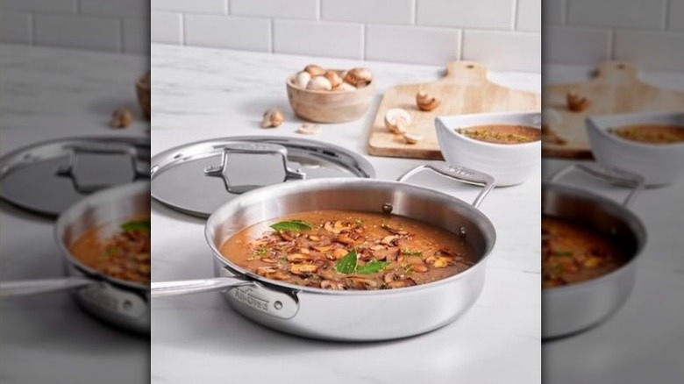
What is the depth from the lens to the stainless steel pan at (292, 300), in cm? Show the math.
Opposite edges: (151, 285), (497, 237)
Actual size across the line of sight ≈ 32.6 cm
Size in the image = √((497 - 151)² + (285 - 237)²) = 349 px
Focal length ≈ 1480 px
Distance = focal length · actual size / size in the image = 1480 · 32.6 / 349 = 138.2 cm
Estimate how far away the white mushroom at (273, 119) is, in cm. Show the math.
Opposite edges: (262, 119), (284, 119)
Actual size across the line of sight ≈ 3.2 cm
Size in the image = 284 - 262 = 22 px
Distance = focal length · actual size / size in the image = 1480 · 3.2 / 22 = 215.3 cm
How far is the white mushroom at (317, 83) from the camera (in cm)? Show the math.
Opposite edges: (307, 86), (332, 86)
Actual size across the line of sight ≈ 3.6 cm
Size in the image = 332 - 307 = 25 px
Distance = focal length · actual size / size in the image = 1480 · 3.6 / 25 = 213.1 cm
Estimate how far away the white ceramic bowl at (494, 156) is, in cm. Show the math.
Opposite edges: (439, 148), (540, 148)
Actual size across the line of sight ≈ 13.1 cm
Size in the image = 540 - 439 = 101 px
Distance = focal length · actual size / size in the image = 1480 · 13.1 / 101 = 192.0 cm
